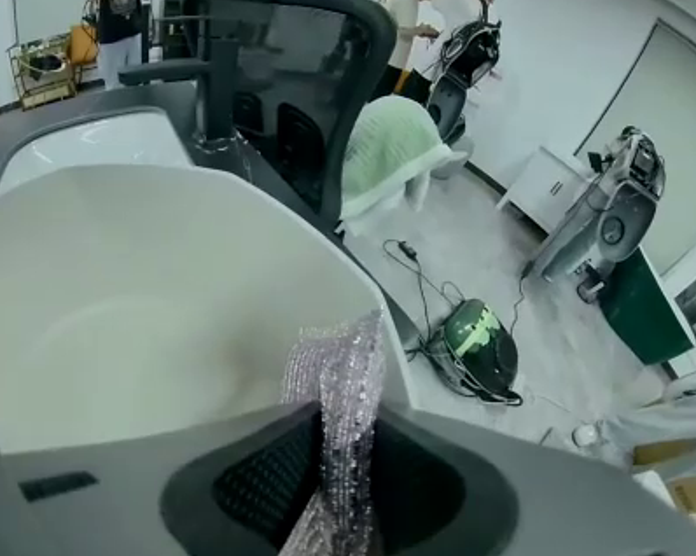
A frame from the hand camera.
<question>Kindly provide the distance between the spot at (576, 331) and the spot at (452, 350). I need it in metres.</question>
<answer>1.407</answer>
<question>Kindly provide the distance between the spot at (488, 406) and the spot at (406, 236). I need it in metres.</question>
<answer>1.064</answer>
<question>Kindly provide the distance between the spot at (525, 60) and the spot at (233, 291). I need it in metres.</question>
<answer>3.340</answer>
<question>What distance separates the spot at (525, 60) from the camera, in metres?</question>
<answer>1.879</answer>
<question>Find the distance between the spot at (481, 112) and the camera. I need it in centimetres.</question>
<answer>242.8</answer>
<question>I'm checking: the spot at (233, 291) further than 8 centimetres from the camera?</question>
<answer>yes</answer>
